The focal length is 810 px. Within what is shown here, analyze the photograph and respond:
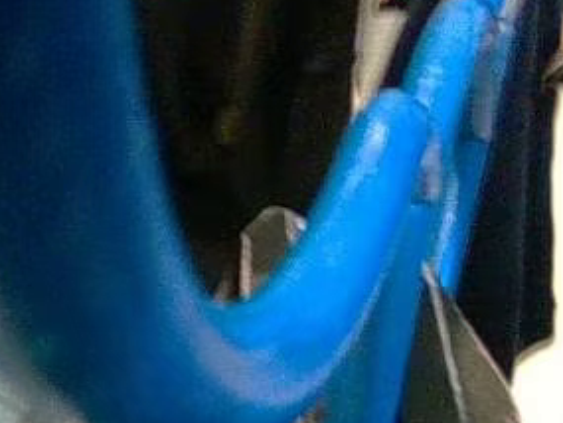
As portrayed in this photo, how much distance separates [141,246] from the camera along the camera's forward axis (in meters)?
0.06

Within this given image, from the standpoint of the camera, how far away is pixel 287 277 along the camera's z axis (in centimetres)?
6.4

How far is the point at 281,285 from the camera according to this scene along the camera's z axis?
6.4cm

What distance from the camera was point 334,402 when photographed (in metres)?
0.07

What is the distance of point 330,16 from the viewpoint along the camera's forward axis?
1.988 feet

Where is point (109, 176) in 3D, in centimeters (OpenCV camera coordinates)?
(-1.2, -0.2, 5.6)

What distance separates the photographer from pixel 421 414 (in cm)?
7.1

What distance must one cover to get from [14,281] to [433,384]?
37 mm

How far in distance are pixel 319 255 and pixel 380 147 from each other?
0.01 metres

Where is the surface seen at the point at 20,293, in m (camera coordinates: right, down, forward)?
(-0.018, 0.005, 0.055)

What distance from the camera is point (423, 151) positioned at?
0.07 m

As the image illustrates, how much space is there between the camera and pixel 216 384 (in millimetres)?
59

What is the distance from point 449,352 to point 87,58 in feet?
0.14

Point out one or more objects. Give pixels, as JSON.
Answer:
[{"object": "blue wire", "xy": [394, 230]}]
